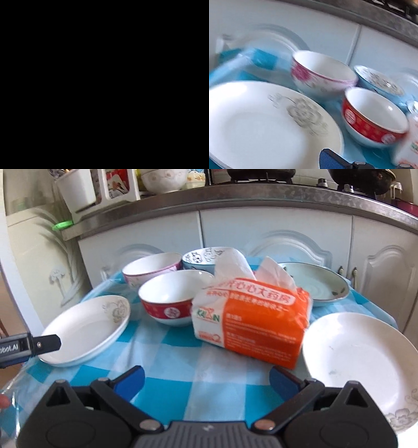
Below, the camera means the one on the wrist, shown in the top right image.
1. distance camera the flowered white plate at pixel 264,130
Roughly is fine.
about 24 centimetres
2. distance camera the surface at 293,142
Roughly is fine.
about 24 centimetres
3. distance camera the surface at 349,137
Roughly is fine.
about 29 centimetres
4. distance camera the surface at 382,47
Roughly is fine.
about 49 centimetres
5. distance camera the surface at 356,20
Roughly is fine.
about 46 centimetres
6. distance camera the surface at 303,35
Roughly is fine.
about 47 centimetres
